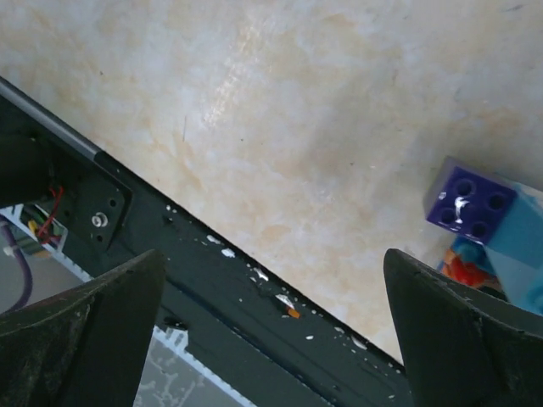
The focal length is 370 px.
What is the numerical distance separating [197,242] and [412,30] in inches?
8.74

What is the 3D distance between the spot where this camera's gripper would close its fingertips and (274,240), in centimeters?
13.8

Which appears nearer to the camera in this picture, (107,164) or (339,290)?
(339,290)

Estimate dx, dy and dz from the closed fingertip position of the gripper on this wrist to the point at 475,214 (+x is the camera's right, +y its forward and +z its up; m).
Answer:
(0.099, 0.027, 0.016)

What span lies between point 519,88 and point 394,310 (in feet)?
0.53

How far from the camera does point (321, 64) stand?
241 millimetres

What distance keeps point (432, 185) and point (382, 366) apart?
5.80 inches

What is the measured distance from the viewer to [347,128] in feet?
0.81

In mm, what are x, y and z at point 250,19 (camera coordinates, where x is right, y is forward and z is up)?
(-14, 250, 125)

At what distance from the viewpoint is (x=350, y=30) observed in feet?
0.75

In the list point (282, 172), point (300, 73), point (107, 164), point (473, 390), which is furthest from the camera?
point (107, 164)

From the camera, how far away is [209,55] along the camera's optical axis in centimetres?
26.6

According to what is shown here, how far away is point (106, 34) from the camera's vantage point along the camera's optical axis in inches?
11.46

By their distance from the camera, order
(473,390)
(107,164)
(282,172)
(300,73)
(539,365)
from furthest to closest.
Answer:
(107,164) → (282,172) → (300,73) → (473,390) → (539,365)

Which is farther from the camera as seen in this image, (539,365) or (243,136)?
(243,136)

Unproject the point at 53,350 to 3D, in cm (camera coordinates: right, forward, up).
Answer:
(-4.5, 7.7, -3.1)

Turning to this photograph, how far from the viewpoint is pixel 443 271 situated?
9.54 inches

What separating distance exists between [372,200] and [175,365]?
0.805 feet

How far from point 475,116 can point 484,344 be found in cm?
18.2

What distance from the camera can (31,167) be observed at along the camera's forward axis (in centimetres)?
31.2

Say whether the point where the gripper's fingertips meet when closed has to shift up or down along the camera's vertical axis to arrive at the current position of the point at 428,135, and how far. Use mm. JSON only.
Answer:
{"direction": "up", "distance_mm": 65}

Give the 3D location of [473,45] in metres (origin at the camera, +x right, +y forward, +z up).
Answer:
(0.117, 0.209, 0.092)

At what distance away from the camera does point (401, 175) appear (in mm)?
241

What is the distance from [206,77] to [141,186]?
0.11 meters

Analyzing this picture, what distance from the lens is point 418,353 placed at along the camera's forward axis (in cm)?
11.1

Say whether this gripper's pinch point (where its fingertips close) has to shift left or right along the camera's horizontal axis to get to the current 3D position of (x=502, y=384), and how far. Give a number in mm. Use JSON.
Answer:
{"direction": "right", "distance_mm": 44}

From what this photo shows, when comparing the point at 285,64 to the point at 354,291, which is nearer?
the point at 285,64
